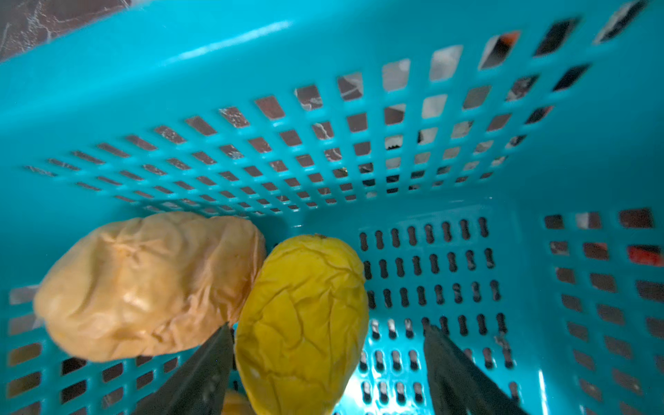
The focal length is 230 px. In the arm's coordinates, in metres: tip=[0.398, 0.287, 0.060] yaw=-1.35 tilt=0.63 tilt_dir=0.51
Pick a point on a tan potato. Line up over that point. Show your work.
Tan potato: at (143, 284)
Where the gripper would land: (327, 337)
Offset right in the image ~ -0.063 m
Offset up in the image ~ 0.022 m
Image right, in the arm's axes = (cos(yaw), sin(yaw)) = (cos(-1.35), sin(-1.35)) = (0.219, -0.976)
Image up, in the arm's axes = (-sin(yaw), cos(yaw)) = (0.976, 0.219)
Move = offset right * image right + offset up * image up = -0.063 * (0.219, -0.976) + 0.022 * (0.976, 0.219) = (0.008, 0.066) m
Goal = tip + move = (0.398, 0.287) + (0.008, 0.066) = (0.406, 0.353) m
Length of the move = sqrt(0.008**2 + 0.066**2) = 0.066 m
Lined up before moving (within 0.02 m)? 0.066 >= 0.02, so no
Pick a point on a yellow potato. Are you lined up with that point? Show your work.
Yellow potato: at (305, 316)
Where the gripper would land: (327, 337)
Offset right in the image ~ -0.008 m
Offset up in the image ~ 0.010 m
Image right, in the arm's axes = (cos(yaw), sin(yaw)) = (cos(-1.35), sin(-1.35)) = (0.219, -0.976)
Image up, in the arm's axes = (-sin(yaw), cos(yaw)) = (0.976, 0.219)
Move = offset right * image right + offset up * image up = -0.008 * (0.219, -0.976) + 0.010 * (0.976, 0.219) = (0.008, 0.010) m
Goal = tip + move = (0.398, 0.287) + (0.008, 0.010) = (0.406, 0.297) m
Length of the move = sqrt(0.008**2 + 0.010**2) = 0.013 m
Lined up (within 0.02 m)? 0.013 < 0.02, so yes
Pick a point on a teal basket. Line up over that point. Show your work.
Teal basket: at (323, 54)
Where the gripper would land: (327, 337)
Offset right in the image ~ 0.011 m
Offset up in the image ~ 0.071 m
Image right, in the arm's axes = (cos(yaw), sin(yaw)) = (cos(-1.35), sin(-1.35)) = (0.219, -0.976)
Image up, in the arm's axes = (-sin(yaw), cos(yaw)) = (0.976, 0.219)
Move = offset right * image right + offset up * image up = 0.011 * (0.219, -0.976) + 0.071 * (0.976, 0.219) = (0.072, 0.005) m
Goal = tip + move = (0.398, 0.287) + (0.072, 0.005) = (0.470, 0.292) m
Length of the move = sqrt(0.072**2 + 0.005**2) = 0.072 m
Lined up before moving (within 0.02 m)? 0.072 >= 0.02, so no
